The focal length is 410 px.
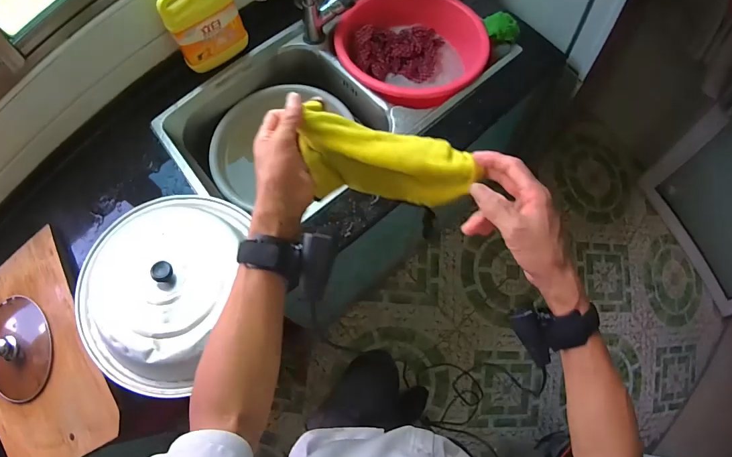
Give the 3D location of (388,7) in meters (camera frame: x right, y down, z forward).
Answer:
(0.068, -0.498, 0.838)

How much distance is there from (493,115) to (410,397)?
92.7 centimetres

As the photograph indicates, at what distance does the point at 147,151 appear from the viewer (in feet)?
2.53

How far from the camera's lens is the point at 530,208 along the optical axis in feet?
1.23

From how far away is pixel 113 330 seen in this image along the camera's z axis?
0.49m

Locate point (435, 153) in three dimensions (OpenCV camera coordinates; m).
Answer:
(0.078, -0.081, 0.441)

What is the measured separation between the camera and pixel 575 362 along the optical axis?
356 millimetres

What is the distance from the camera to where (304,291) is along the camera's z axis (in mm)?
418

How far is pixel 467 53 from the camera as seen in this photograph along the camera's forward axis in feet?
2.79

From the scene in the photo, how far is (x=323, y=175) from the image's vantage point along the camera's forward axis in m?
0.48

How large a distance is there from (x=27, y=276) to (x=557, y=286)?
0.92 meters

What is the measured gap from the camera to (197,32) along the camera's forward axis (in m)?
0.70

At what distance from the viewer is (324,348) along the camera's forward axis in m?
1.40

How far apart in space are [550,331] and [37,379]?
33.44 inches

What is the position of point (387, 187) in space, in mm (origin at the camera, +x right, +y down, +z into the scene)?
(26, -49, 491)

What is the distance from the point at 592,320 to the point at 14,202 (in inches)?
41.61
